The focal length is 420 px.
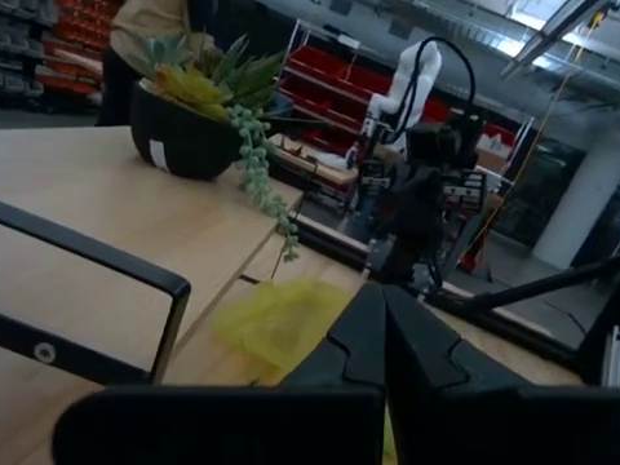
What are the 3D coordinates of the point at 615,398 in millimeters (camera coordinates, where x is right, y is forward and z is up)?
(26, 34, -14)

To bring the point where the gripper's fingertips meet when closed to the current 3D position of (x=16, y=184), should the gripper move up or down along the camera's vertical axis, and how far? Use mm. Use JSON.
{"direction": "up", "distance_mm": 46}

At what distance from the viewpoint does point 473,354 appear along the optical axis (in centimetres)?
6.6

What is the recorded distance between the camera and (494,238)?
17.316 ft

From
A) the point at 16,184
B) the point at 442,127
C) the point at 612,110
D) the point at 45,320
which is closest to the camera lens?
the point at 45,320

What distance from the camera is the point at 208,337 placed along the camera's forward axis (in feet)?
1.394

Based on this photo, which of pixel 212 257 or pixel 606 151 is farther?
pixel 606 151

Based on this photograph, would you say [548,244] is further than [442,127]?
Yes

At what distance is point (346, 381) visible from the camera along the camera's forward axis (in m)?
0.060

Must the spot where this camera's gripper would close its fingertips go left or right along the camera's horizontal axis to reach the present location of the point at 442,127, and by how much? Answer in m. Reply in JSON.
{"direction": "right", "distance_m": 0.168}

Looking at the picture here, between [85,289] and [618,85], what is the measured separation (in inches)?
237.11

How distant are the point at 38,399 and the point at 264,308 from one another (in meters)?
0.253

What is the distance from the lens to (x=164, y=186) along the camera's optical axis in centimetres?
32.6

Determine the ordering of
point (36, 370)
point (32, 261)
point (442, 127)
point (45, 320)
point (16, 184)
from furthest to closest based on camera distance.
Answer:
point (442, 127) > point (36, 370) > point (16, 184) > point (32, 261) > point (45, 320)

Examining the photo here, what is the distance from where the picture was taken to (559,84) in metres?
4.760

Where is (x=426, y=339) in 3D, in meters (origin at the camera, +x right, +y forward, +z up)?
(0.021, 0.073, -0.019)

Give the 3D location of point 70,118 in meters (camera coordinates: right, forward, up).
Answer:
(-2.432, 4.463, 1.165)

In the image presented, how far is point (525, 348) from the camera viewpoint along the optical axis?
0.721 meters

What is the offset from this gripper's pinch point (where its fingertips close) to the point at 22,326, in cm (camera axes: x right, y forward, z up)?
(-11.2, 3.4, -1.0)

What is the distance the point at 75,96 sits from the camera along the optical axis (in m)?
4.915

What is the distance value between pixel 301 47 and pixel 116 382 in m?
5.474

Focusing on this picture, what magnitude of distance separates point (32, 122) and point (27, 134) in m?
4.297

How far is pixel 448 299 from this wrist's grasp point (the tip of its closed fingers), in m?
0.689

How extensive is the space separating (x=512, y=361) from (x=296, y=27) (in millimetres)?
5169

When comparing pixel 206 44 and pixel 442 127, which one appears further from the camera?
pixel 442 127

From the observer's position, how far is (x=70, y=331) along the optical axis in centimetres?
14.7

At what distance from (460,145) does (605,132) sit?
542.0 centimetres
